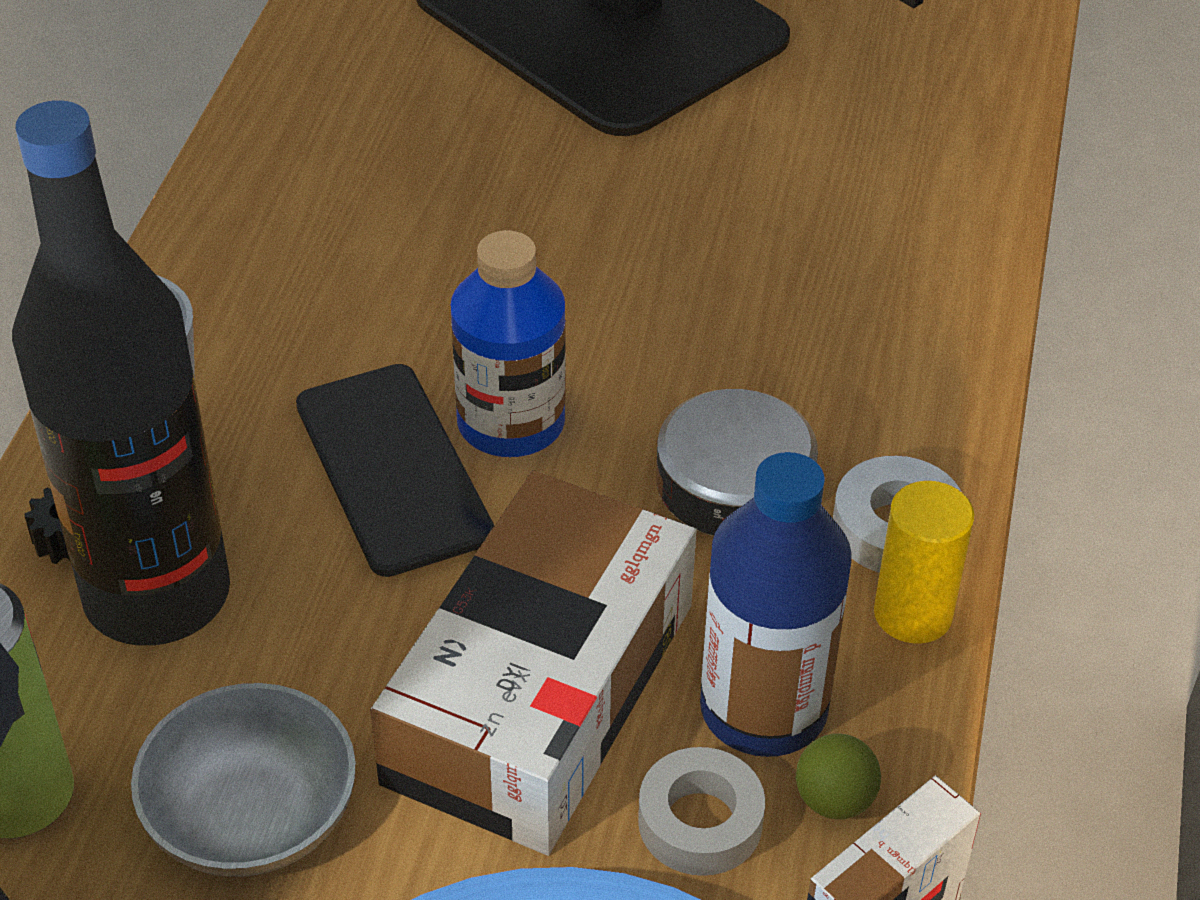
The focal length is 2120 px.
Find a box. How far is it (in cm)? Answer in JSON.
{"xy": [534, 661], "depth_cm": 98.5}
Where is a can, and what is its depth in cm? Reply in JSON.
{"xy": [723, 452], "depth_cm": 111.5}
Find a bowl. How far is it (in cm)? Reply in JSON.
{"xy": [244, 779], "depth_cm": 100.8}
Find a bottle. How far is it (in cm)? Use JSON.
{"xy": [774, 613], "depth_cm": 94.5}
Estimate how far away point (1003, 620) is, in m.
2.25
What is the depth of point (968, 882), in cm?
202.8
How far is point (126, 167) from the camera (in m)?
2.74
